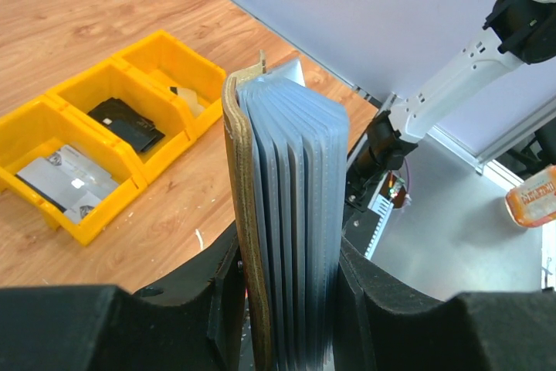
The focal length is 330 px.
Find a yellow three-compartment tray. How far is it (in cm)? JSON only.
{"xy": [155, 65], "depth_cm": 63.7}
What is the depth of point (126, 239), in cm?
47.3
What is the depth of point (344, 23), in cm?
83.6
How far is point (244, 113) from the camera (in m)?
0.08
